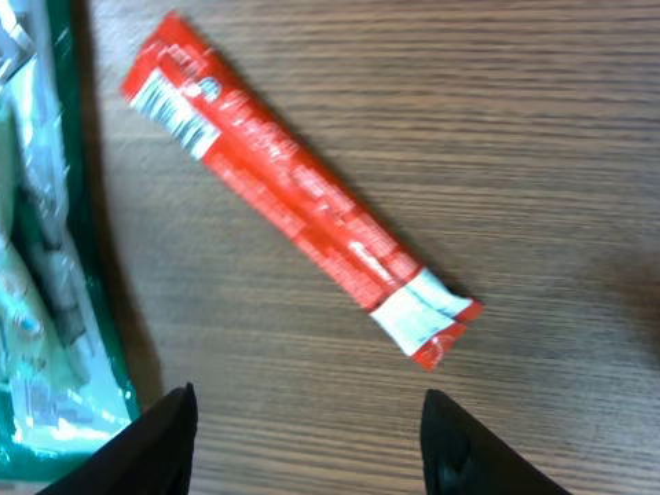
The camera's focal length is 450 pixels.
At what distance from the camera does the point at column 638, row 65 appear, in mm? 140 mm.
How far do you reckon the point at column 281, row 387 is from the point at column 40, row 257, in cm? 11.1 cm.
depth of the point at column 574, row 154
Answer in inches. 5.9 in.
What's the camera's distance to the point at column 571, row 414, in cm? 18.3 cm.
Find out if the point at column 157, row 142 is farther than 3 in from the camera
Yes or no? Yes.
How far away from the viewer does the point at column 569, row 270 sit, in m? 0.163 m.
